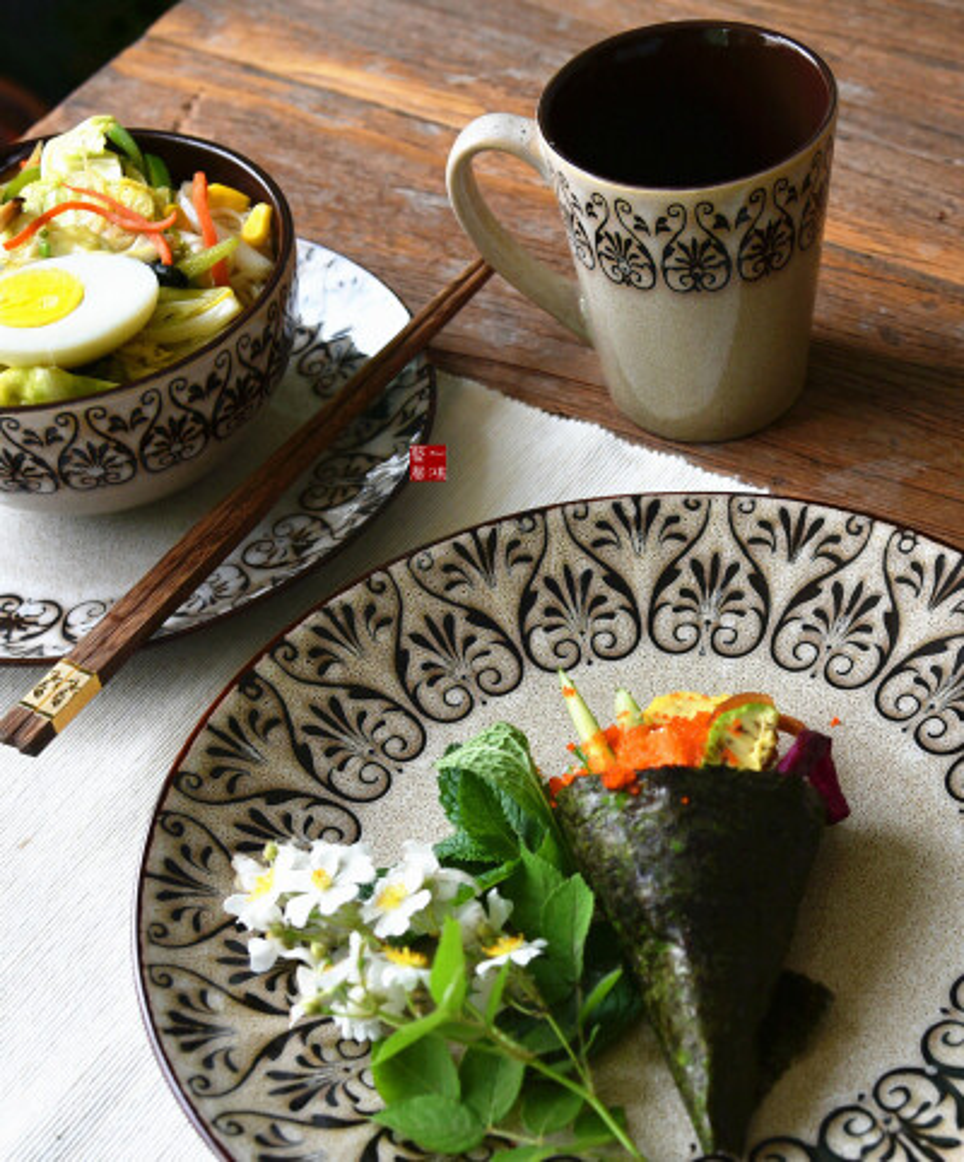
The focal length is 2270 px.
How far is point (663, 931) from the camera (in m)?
0.541
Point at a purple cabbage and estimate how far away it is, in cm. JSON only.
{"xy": [818, 772], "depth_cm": 58.0}
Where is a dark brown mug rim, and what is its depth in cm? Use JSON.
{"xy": [692, 27], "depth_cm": 69.9}
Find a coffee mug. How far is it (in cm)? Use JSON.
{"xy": [676, 218], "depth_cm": 64.9}
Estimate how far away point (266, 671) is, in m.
0.626
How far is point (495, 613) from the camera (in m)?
0.647
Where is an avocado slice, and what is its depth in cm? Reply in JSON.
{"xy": [743, 738], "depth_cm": 58.1}
